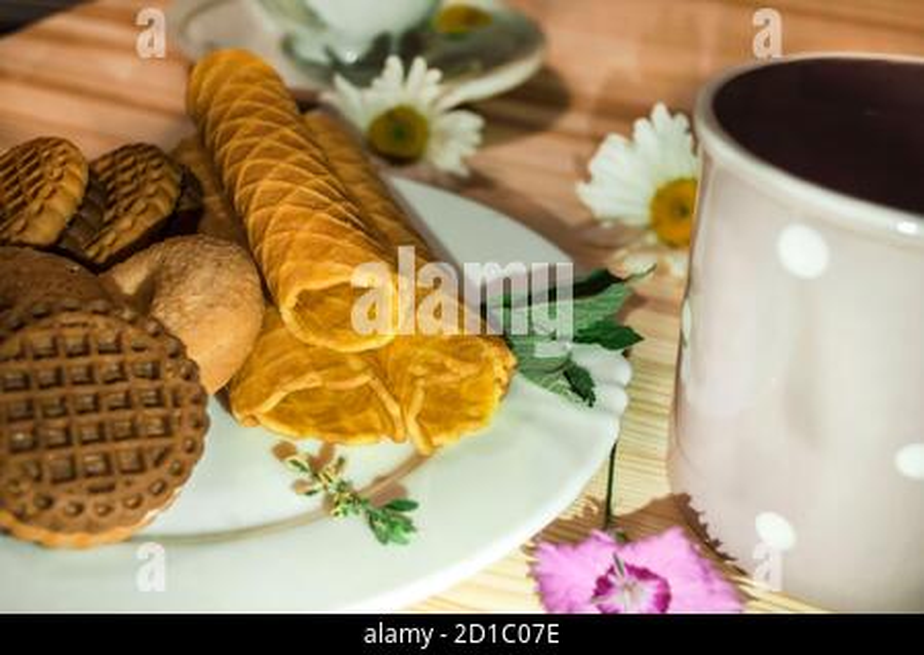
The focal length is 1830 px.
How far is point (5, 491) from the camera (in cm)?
41.2
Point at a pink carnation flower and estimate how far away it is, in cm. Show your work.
Pixel: (631, 578)
Edge pixels: (532, 571), (734, 588)
Apparent span = sqrt((734 - 532)**2 + (588 - 571)**2) = 203 px
Actual span ~ 4.7 cm
Depth = focal length * actual span / apparent span = 1830 * 4.7 / 203 = 42.4 cm
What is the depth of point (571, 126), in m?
0.68
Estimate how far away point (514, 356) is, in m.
0.47
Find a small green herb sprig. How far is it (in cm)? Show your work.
Pixel: (555, 348)
Edge pixels: (518, 358), (647, 274)
Apparent span = sqrt((647 - 518)**2 + (358 - 274)**2) = 154 px
Actual span ~ 4.1 cm
Depth = focal length * actual span / apparent span = 1830 * 4.1 / 154 = 48.7 cm
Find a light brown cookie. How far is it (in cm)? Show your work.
Pixel: (132, 202)
Edge pixels: (97, 265), (159, 148)
Apparent span = sqrt((159 - 97)**2 + (265 - 148)**2) = 132 px
Actual span ~ 3.6 cm
Depth = focal length * actual span / apparent span = 1830 * 3.6 / 132 = 49.9 cm
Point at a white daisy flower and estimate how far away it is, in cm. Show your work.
Pixel: (409, 116)
Edge pixels: (335, 81), (477, 148)
Apparent span = sqrt((477 - 335)**2 + (148 - 81)**2) = 157 px
Actual span ~ 5.4 cm
Depth = focal length * actual span / apparent span = 1830 * 5.4 / 157 = 62.9 cm
